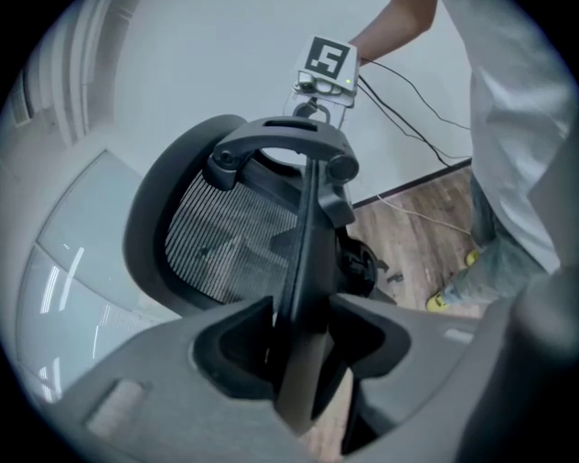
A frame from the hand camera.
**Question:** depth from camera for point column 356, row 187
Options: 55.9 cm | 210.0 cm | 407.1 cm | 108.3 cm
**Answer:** 108.3 cm

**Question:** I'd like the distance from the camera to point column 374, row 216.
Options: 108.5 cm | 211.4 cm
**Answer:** 108.5 cm

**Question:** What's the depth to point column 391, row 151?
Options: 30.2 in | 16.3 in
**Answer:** 30.2 in

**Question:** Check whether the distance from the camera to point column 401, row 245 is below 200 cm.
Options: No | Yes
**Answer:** Yes

